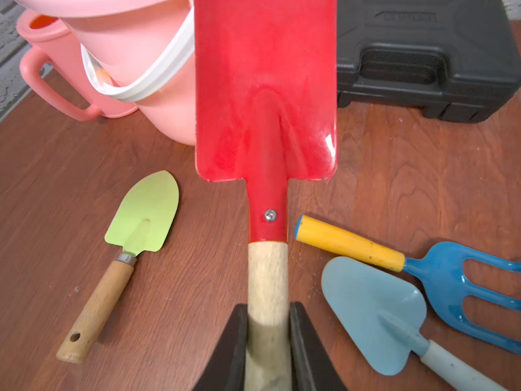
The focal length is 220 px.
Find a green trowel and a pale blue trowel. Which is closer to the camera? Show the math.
Green trowel: at (138, 228), depth ≈ 26.2 cm
Pale blue trowel: at (377, 304), depth ≈ 20.1 cm
Depths: 20.1 < 26.2
Answer: pale blue trowel
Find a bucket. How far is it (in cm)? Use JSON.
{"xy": [125, 31], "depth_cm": 16.1}
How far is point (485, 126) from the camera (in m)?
0.273
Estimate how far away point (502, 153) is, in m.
0.256
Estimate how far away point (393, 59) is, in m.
0.259
